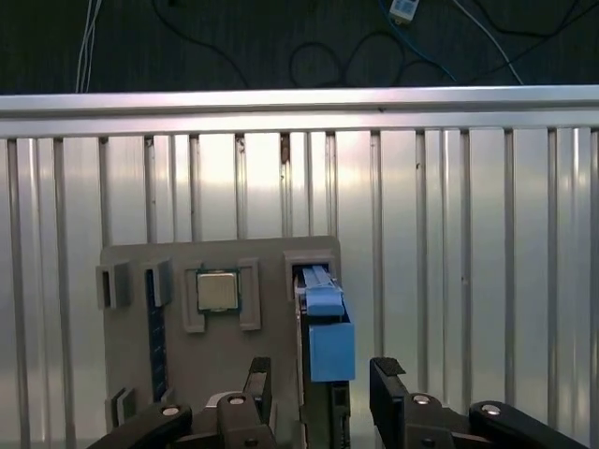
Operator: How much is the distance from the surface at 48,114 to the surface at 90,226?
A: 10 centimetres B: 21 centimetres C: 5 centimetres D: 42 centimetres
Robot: A
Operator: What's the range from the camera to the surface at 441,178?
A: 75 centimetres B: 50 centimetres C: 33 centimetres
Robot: C
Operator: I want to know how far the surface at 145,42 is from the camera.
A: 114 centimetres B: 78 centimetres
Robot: A
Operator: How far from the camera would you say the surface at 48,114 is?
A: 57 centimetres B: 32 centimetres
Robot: B
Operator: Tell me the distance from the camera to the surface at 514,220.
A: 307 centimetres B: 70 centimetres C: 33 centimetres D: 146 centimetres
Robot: C
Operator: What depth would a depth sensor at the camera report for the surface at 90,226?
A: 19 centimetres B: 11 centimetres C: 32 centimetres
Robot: C
